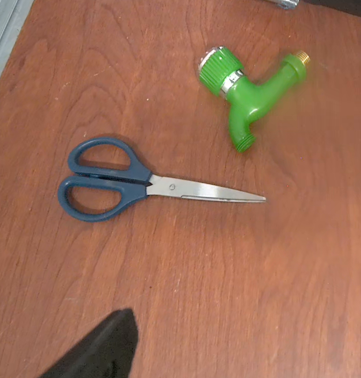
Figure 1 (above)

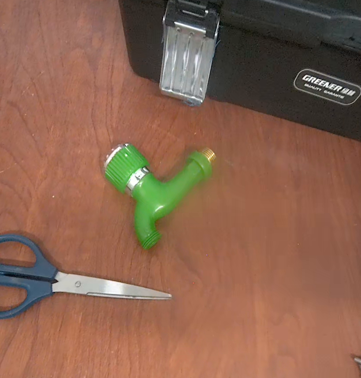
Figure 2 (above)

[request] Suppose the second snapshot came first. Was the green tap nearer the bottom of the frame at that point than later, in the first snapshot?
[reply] yes
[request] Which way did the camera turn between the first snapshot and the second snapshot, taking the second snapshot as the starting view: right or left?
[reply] left
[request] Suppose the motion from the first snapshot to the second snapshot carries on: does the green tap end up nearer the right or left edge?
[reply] left
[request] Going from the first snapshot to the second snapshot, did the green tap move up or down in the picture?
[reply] down
